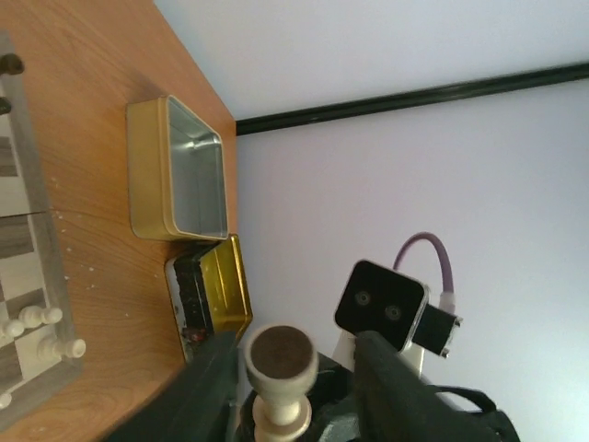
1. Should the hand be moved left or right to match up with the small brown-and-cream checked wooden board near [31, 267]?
That's left.
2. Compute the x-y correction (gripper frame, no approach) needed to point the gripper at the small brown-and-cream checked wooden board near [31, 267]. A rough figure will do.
You'd move 20 centimeters left and 8 centimeters down.
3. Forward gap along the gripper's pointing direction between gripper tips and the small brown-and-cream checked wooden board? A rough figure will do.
Roughly 16 centimeters.
